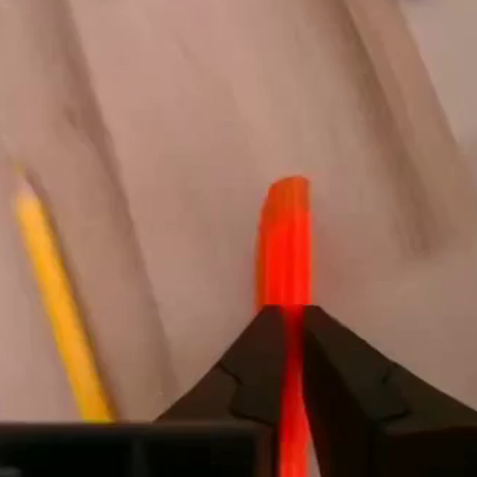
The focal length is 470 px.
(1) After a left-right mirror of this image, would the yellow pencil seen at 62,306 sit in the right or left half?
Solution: right
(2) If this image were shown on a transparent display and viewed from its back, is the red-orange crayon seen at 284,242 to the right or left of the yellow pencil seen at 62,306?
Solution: left
